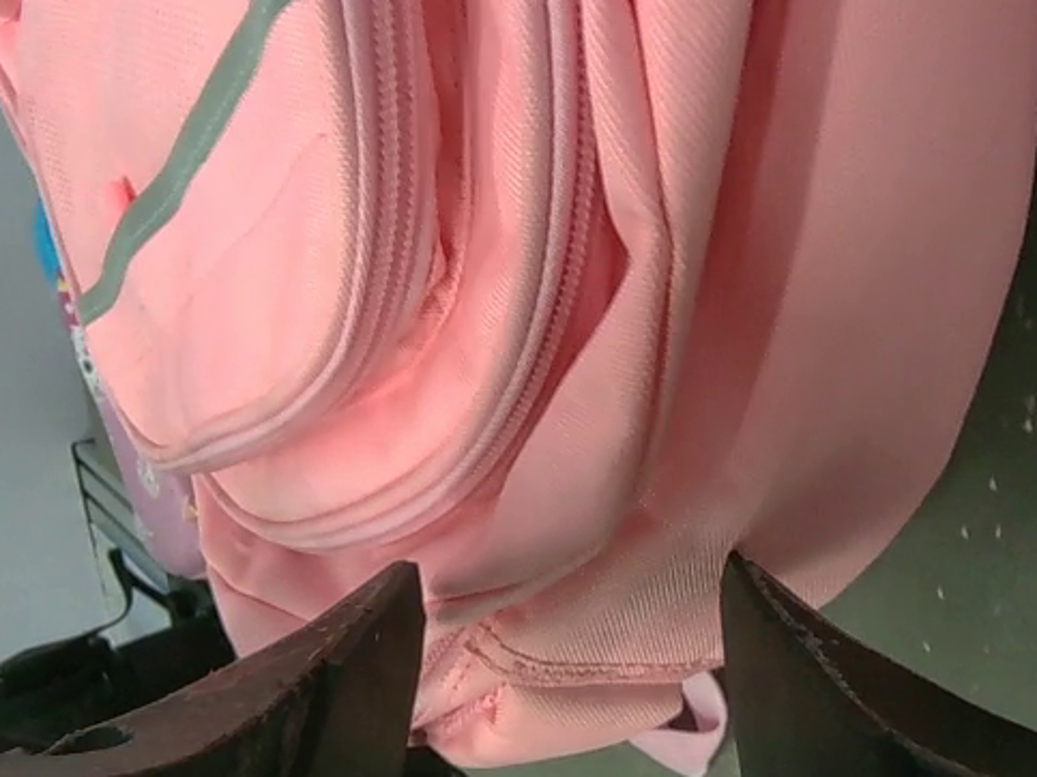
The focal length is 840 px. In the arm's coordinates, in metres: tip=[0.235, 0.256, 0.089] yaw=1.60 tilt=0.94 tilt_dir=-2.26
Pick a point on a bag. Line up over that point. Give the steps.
Bag: pixel (554, 273)
Spot straight below the gripper: (573, 576)
Error right in the image ≈ 0.011 m (measured in the arm's xy plane; from this camera angle, the point appears left of the landing spot)
Error up in the image ≈ 0.054 m
Image right, in the arm's axes = (cos(yaw), sin(yaw)) = (cos(1.60), sin(1.60)) = (-0.029, 1.000)
Image up, in the arm's axes = (-sin(yaw), cos(yaw)) = (-1.000, -0.029)
Move = error right × image right + error up × image up = 0.011 × (-0.029, 1.000) + 0.054 × (-1.000, -0.029) = (-0.054, 0.009) m
Goal = tip + move = (0.235, 0.256) + (-0.054, 0.009) = (0.181, 0.265) m
Length of the move = √((-0.054)² + 0.009²) = 0.055 m
Already lined up (within 0.02 m)? 0.055 ≥ 0.02, so no
